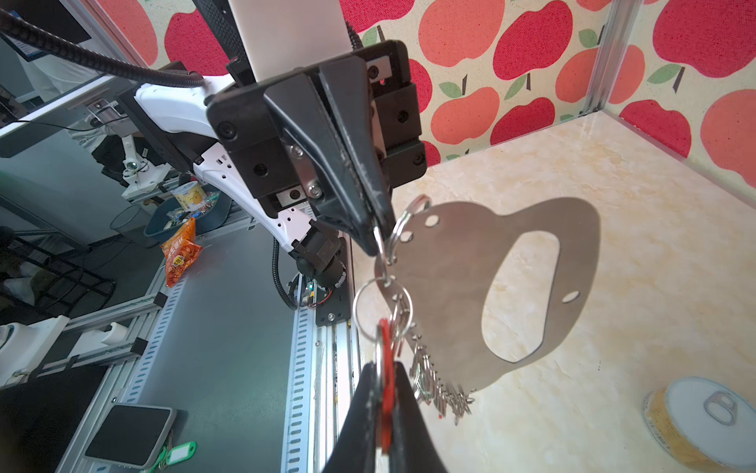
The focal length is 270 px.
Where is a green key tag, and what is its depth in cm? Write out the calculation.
Location: (182, 452)
Edges: (166, 458), (196, 447)
Size in pixels = √((196 - 166)² + (458 - 447)²) = 32 px
True size ≈ 5.0 cm
Depth = focal length · true size / size in pixels = 270 · 5.0 / 32 = 42.2 cm
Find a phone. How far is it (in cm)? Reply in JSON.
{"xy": [130, 437], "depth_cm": 46.3}
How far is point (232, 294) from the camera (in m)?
0.636
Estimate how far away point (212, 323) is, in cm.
59.8
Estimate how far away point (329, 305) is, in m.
0.538
